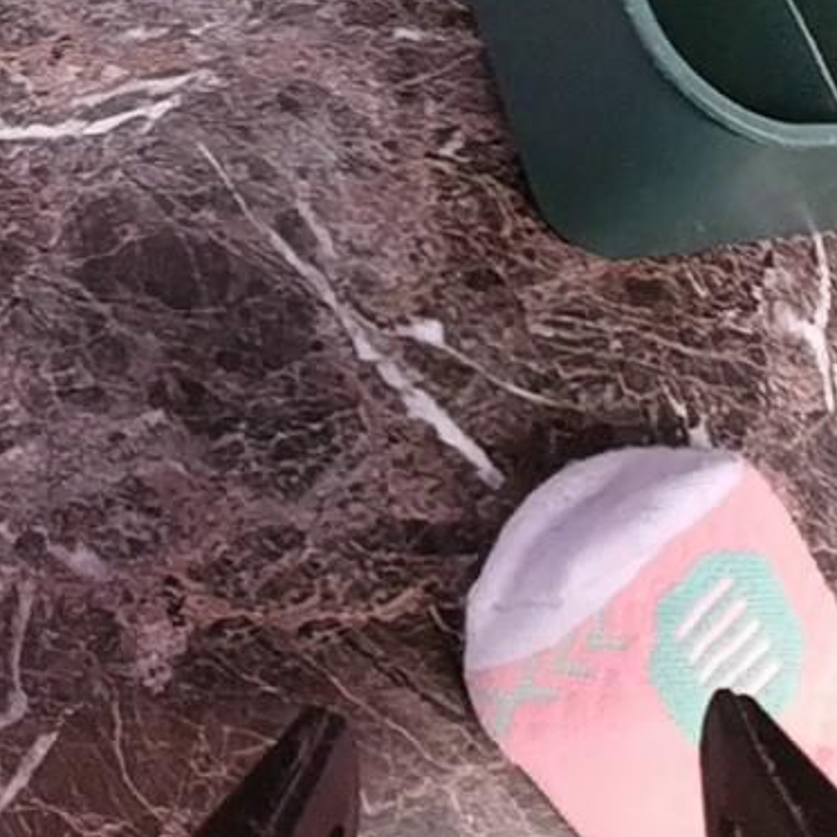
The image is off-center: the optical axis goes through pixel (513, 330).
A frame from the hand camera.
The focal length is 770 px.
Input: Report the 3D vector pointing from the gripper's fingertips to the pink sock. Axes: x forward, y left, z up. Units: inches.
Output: [3.2, -1.2, -0.2]
